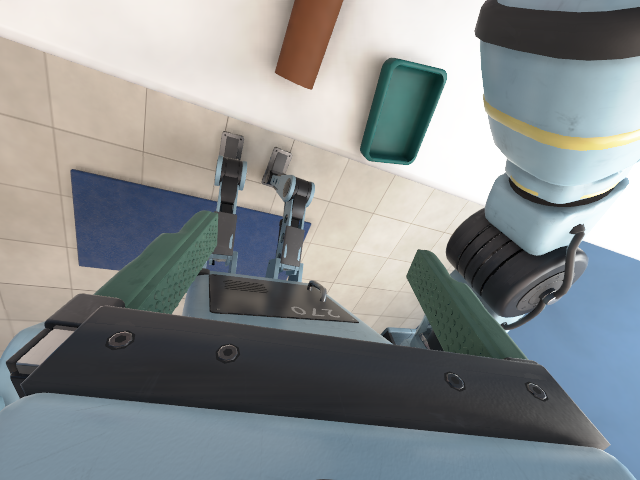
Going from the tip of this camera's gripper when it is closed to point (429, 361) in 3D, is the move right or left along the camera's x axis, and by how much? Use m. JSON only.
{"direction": "right", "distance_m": 0.027}

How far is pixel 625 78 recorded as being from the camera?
0.390ft

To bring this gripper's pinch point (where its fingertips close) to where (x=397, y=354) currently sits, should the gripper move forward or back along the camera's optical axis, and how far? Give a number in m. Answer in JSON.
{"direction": "back", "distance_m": 0.088}

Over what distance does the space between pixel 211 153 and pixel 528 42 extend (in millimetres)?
1275

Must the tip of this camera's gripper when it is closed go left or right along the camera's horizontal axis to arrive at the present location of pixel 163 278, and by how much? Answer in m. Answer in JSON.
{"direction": "left", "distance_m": 0.051}

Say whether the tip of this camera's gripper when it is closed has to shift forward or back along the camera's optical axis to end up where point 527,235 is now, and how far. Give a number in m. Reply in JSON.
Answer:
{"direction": "forward", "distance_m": 0.078}

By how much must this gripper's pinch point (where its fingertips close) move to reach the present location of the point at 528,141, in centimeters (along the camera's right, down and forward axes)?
(13.6, -6.8, 2.4)

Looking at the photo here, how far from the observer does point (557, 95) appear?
0.460 ft

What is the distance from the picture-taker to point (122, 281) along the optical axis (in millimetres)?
84

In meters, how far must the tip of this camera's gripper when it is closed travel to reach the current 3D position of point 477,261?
0.206

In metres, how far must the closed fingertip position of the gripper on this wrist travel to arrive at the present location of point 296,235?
0.728

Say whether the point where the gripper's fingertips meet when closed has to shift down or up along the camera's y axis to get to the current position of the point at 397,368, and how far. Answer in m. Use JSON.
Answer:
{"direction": "down", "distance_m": 0.025}

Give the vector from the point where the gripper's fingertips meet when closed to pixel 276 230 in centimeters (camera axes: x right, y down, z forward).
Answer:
(-24.4, -5.7, 137.5)

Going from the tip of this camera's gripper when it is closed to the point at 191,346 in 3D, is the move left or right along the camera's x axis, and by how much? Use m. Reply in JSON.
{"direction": "left", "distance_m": 0.025}

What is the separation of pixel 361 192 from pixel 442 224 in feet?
2.236

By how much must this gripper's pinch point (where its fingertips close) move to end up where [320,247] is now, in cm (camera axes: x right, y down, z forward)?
(0.4, 4.3, 155.8)

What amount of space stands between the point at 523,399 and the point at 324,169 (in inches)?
54.86

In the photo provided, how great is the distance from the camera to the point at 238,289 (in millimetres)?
540

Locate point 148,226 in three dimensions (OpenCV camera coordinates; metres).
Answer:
(-0.849, -0.067, 1.344)

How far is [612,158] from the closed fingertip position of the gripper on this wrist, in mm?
175
